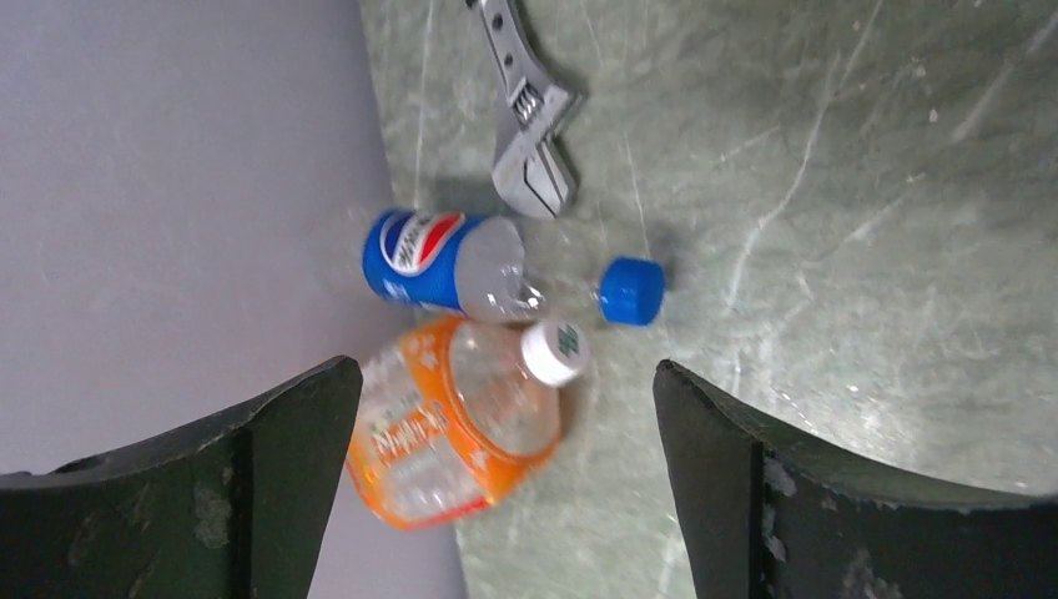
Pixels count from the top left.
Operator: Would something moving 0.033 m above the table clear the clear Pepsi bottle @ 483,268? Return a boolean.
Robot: False
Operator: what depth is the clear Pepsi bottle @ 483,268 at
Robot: About 0.264 m.
